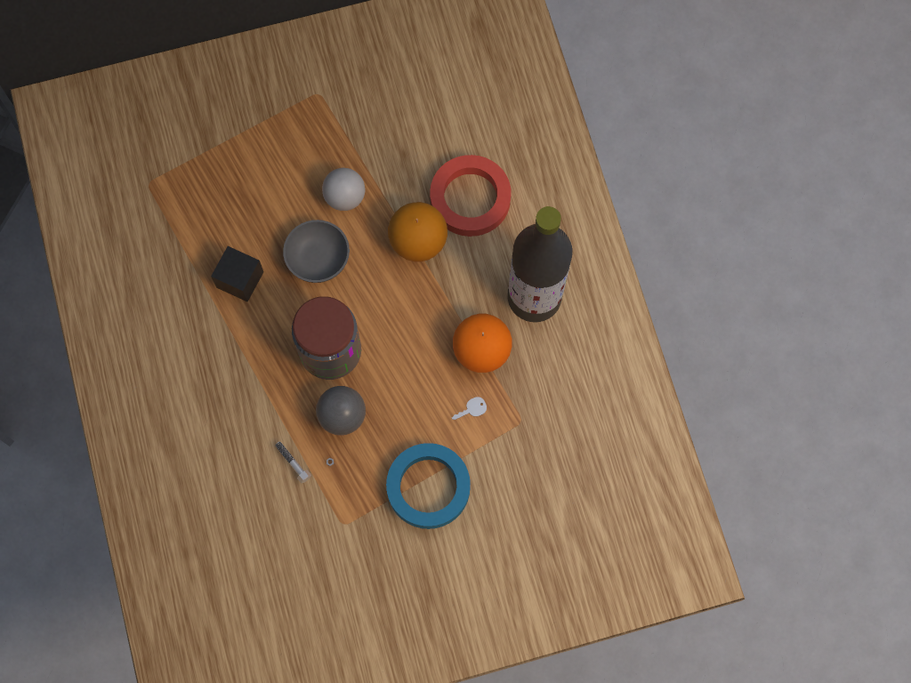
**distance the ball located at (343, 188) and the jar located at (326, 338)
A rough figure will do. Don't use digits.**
twenty-four centimetres

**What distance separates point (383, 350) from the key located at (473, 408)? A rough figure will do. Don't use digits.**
fifteen centimetres

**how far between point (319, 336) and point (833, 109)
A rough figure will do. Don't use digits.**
one hundred sixty-four centimetres

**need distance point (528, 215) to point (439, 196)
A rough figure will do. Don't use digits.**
thirteen centimetres

